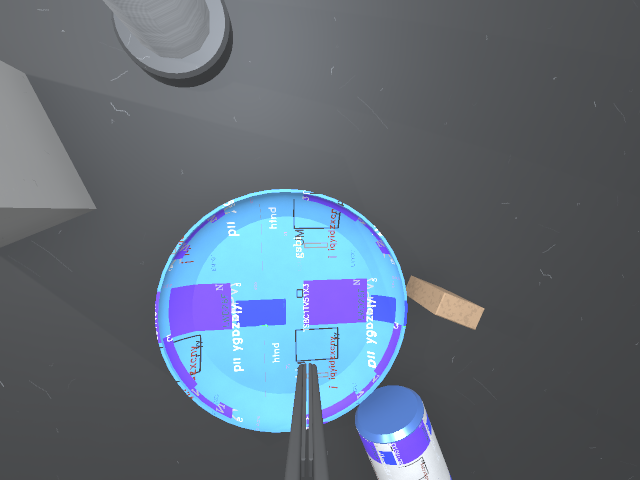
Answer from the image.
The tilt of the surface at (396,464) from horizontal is 22°.
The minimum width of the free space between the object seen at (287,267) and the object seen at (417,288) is 8 mm.
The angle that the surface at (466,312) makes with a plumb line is 90°.
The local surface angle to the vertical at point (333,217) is 53°.
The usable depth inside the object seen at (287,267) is 21 mm.
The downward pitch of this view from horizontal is 81°.
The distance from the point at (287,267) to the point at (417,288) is 124 mm.
